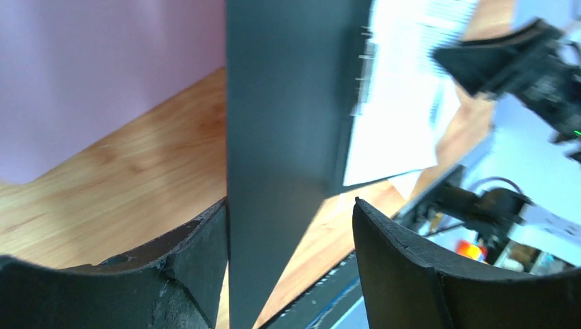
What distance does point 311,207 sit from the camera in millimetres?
346

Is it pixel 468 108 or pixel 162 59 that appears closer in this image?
pixel 162 59

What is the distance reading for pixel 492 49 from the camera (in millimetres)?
343

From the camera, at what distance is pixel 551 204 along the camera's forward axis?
761mm

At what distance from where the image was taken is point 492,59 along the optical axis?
34.7 centimetres

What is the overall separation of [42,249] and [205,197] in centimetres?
11.4

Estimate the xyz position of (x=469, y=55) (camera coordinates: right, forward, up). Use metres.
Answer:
(0.213, 0.359, 0.137)

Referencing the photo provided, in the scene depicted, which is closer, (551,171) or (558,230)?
(558,230)

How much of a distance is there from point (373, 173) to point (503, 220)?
0.279m

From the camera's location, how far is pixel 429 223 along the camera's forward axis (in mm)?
633

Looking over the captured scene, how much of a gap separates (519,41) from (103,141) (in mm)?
419

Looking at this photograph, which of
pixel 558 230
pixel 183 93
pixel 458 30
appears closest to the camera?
pixel 183 93

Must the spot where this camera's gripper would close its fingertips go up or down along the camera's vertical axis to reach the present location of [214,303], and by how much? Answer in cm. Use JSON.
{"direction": "down", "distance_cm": 3.3}

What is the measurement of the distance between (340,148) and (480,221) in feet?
1.180

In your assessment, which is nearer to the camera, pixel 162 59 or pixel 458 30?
pixel 162 59

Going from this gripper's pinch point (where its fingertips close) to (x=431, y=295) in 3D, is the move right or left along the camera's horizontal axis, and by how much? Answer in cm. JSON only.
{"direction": "right", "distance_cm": 3.1}

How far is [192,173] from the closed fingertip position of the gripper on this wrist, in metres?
0.129

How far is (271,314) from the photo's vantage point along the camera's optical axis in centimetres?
37.8

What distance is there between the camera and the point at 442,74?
0.457 meters

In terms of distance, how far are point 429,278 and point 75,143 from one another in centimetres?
21.2

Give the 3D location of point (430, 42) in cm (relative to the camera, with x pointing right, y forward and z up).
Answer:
(18.0, 39.3, 16.7)

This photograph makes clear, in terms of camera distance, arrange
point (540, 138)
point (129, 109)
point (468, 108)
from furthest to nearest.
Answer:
1. point (540, 138)
2. point (468, 108)
3. point (129, 109)

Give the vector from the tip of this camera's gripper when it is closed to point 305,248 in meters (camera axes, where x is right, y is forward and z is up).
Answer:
(0.013, 0.230, -0.086)

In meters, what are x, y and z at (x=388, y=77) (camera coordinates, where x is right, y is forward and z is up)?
(0.118, 0.374, 0.113)

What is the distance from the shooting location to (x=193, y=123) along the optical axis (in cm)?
23.3

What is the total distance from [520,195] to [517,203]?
2.3 cm

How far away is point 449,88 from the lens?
0.507 meters
